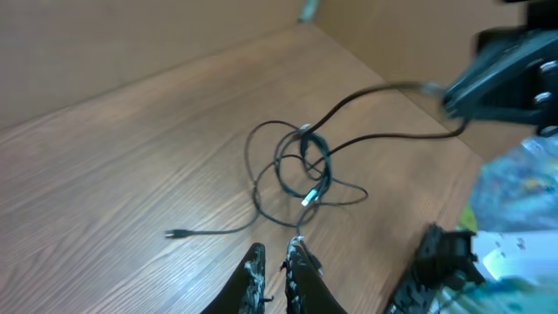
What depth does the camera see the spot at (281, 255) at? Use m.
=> 0.554 m
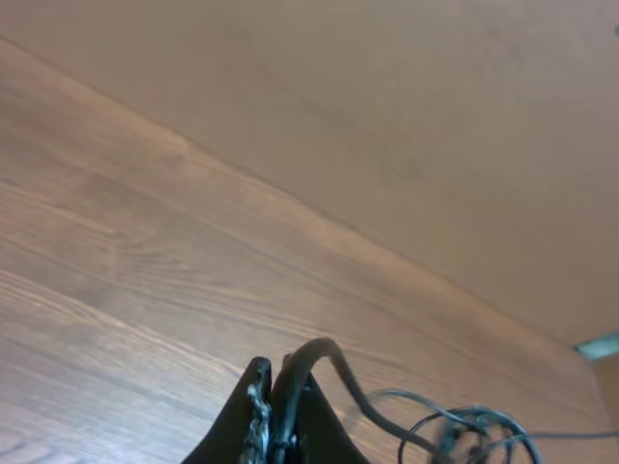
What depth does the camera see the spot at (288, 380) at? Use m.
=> 0.080 m
